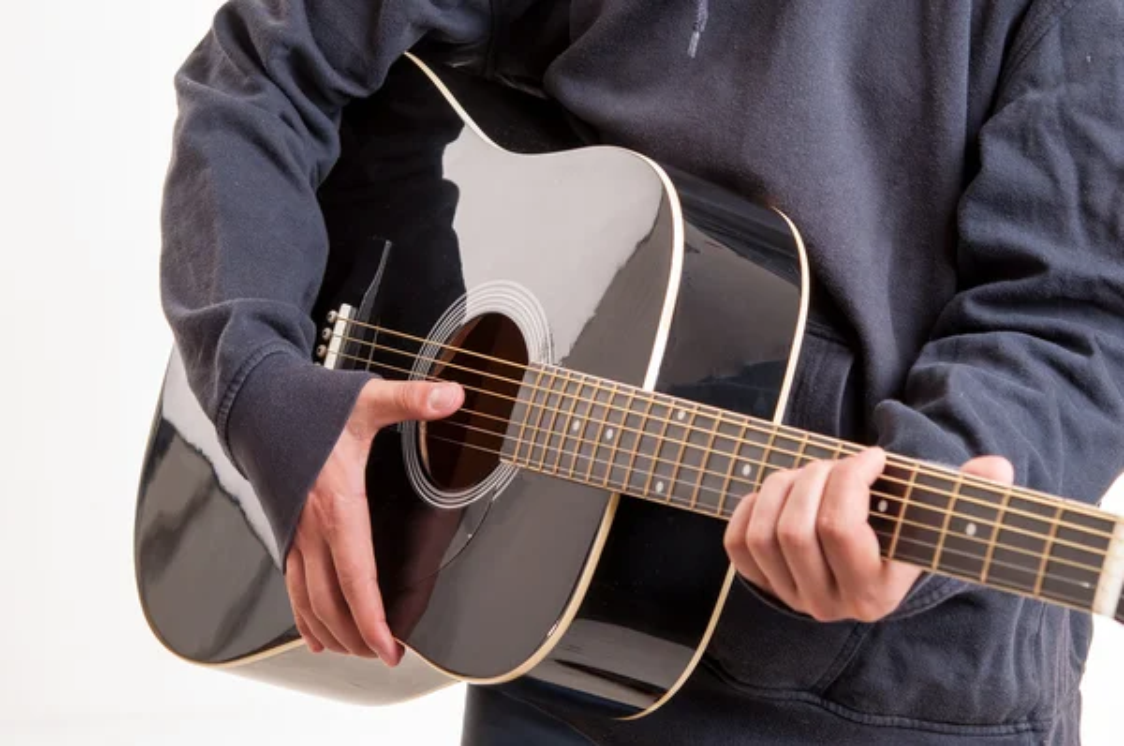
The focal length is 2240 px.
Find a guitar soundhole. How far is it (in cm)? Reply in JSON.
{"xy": [482, 407], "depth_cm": 121.7}
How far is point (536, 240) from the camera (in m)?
1.242
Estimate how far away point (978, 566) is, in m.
0.988
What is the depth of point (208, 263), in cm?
128.8
